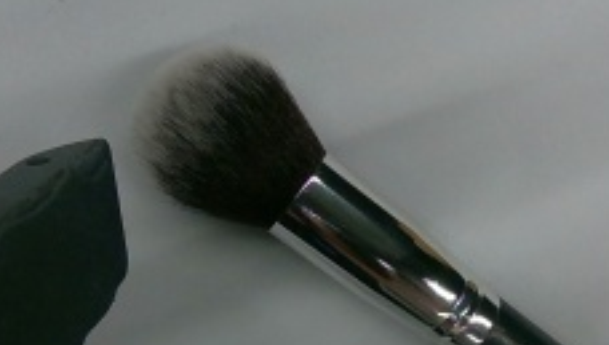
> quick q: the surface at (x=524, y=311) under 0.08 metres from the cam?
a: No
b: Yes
a
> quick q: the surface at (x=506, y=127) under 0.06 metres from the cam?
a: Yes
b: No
b
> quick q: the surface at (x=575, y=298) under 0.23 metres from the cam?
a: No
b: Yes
b
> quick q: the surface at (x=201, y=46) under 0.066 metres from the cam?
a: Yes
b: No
b
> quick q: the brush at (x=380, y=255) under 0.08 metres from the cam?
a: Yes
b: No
b
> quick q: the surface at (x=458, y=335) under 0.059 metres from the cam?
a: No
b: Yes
a
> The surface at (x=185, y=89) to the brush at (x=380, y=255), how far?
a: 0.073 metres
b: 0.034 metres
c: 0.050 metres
c
